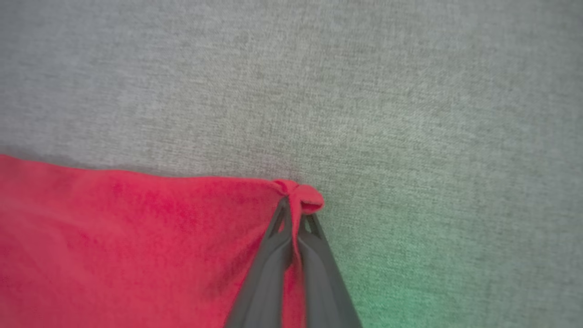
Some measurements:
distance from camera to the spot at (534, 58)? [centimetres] 9.7
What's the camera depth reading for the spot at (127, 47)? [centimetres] 11.1
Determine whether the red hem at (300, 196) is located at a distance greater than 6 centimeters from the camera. yes
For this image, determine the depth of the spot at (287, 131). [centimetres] 9.9
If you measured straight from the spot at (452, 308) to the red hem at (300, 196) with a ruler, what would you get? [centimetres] 7.7
